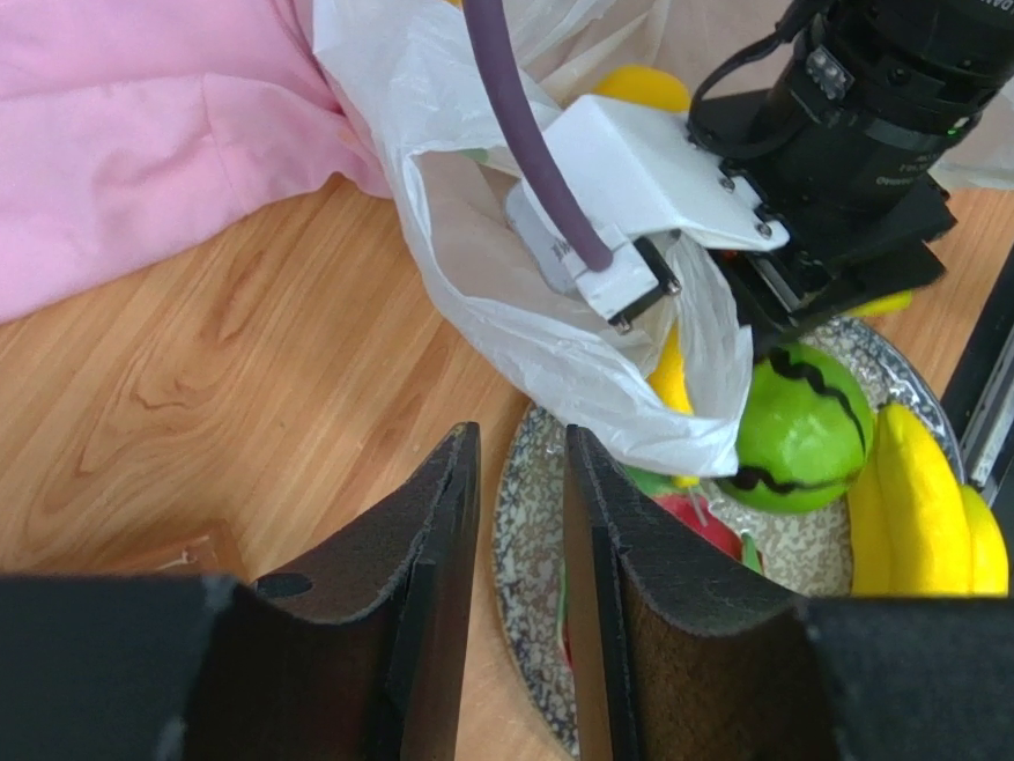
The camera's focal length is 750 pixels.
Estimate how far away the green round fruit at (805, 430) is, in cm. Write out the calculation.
Physical size ~ 7.7 cm
Edges: (782, 511), (828, 355)
Size in the image = sqrt((828 - 782)**2 + (511 - 355)**2) = 163 px
Distance = focal length * physical size / size in the image = 750 * 7.7 / 163 = 35.4 cm
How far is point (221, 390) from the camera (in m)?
0.354
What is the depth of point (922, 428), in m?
0.363
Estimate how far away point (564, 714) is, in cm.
35.9
